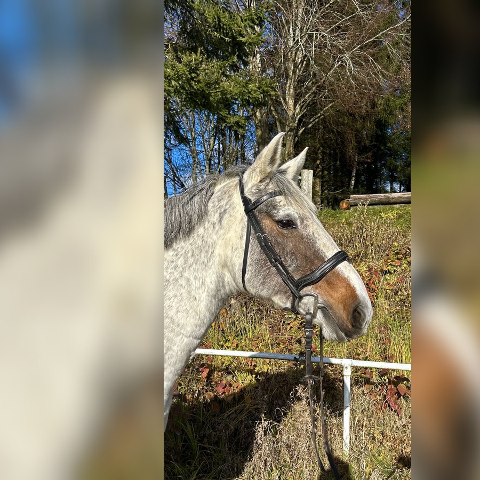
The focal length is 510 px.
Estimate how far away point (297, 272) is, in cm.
176.0
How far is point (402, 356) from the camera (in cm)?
321.3
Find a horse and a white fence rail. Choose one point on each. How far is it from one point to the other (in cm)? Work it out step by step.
Horse: pixel (245, 263), depth ≈ 175.9 cm
White fence rail: pixel (315, 359), depth ≈ 249.9 cm
Offset in the image plane ≈ 57.7 cm
Depth offset = 249.9 - 175.9 = 74.0 cm
Straight-line distance = sqrt(offset in the image plane^2 + depth offset^2) = sqrt(57.7^2 + 74.0^2) = 93.8 cm
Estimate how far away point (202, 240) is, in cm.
178.0
